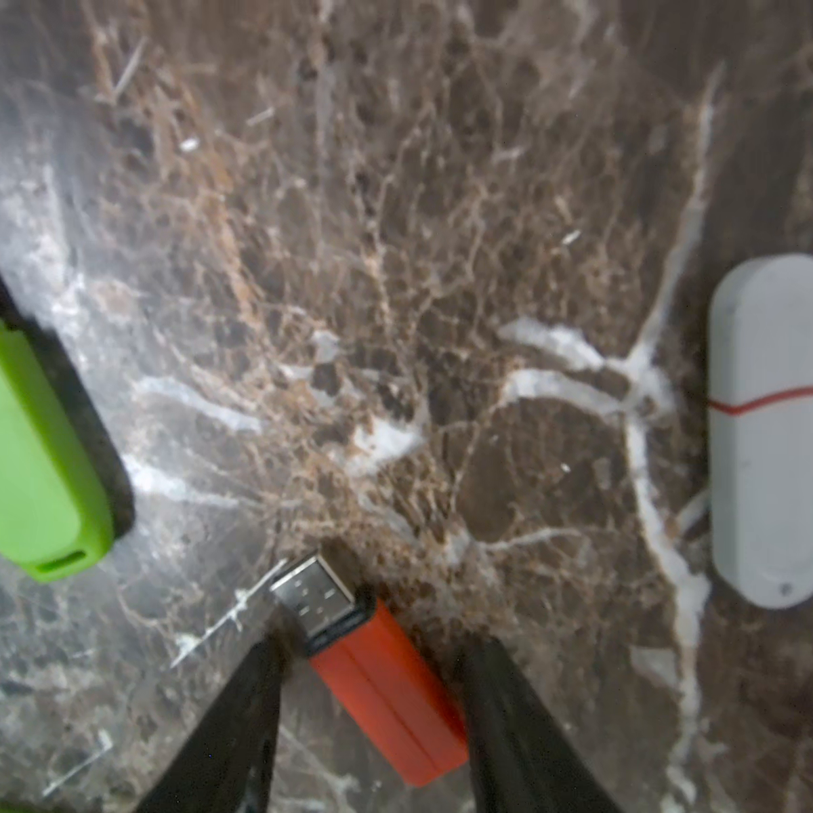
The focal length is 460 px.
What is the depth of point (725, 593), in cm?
9.3
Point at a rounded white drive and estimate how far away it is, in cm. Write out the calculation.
Pixel: (776, 311)
Endpoints: (774, 256), (774, 608)
Size in the image = 608 − 256 = 352 px
Actual size ≈ 6.0 cm
Distance from the camera = focal length × actual size ÷ size in the image = 460 × 6.0 ÷ 352 = 7.8 cm
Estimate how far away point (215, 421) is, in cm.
8.5
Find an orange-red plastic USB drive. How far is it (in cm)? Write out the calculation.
Pixel: (365, 658)
Endpoints: (295, 565), (449, 770)
Size in the image = √((449 − 295)² + (770 − 565)²) = 256 px
Actual size ≈ 5.2 cm
Distance from the camera = focal length × actual size ÷ size in the image = 460 × 5.2 ÷ 256 = 9.3 cm
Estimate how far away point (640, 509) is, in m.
0.089
